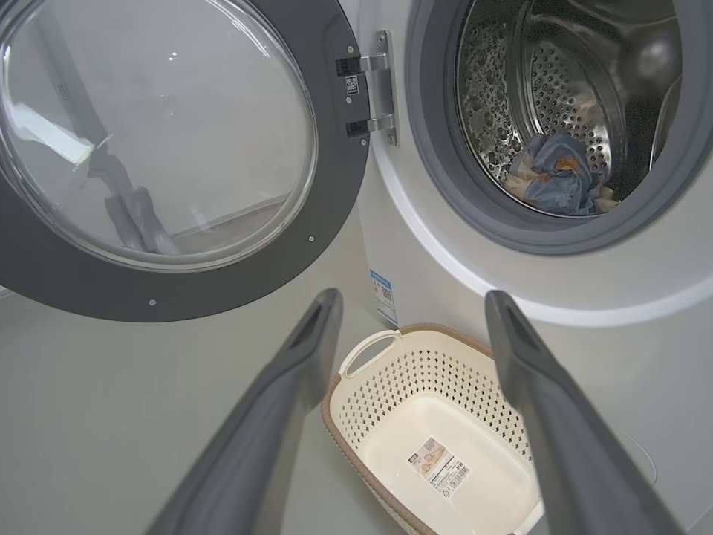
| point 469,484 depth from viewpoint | 18.3 inches |
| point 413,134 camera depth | 17.4 inches |
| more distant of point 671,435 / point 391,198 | point 391,198 |
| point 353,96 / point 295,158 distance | 4.1 inches |
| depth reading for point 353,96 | 16.6 inches |
